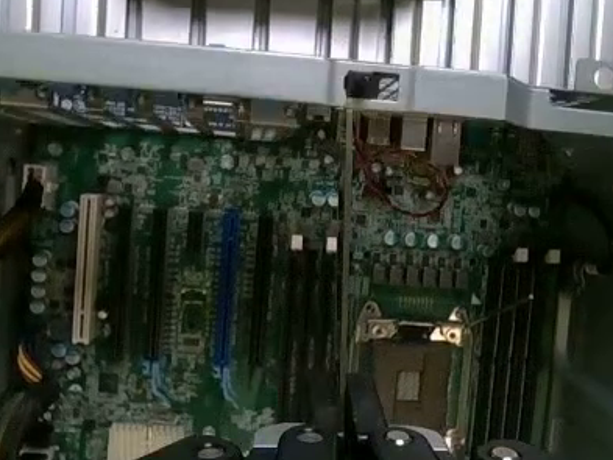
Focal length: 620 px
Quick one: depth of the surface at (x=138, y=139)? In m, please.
About 0.361 m.

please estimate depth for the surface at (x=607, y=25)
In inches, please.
About 16.0 in.

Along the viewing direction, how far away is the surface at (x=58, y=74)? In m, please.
Its depth is about 0.207 m.

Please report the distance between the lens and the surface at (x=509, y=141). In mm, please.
Approximately 385 mm.

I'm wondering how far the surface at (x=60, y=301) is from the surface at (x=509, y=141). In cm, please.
Estimated: 29.1 cm.

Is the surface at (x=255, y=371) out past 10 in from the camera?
Yes.

